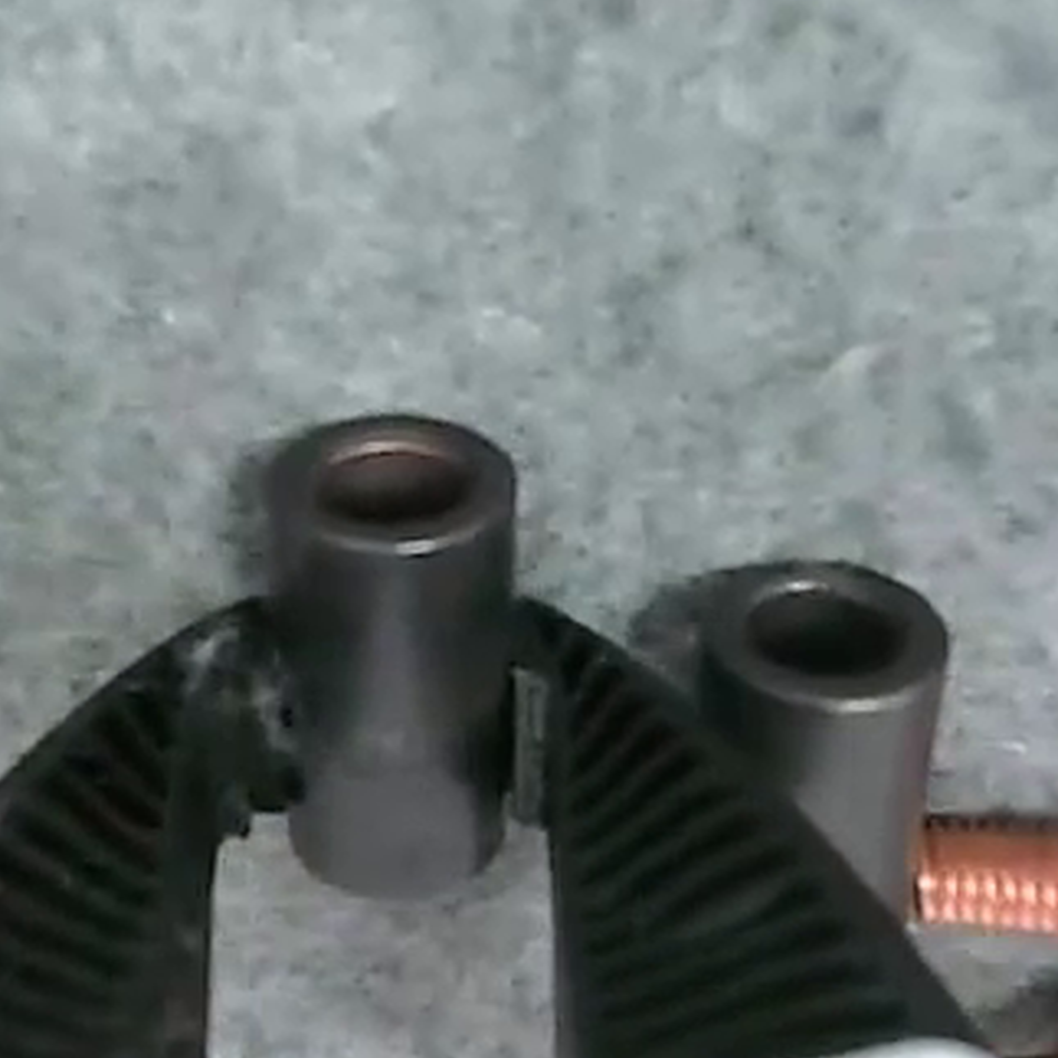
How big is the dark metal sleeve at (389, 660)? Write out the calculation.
True size: about 3.7 cm
Opposite edges: (389, 417), (389, 895)
Size in pixels = 895 - 417 = 478 px
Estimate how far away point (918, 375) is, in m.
0.106
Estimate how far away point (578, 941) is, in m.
0.092
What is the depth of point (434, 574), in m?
0.097
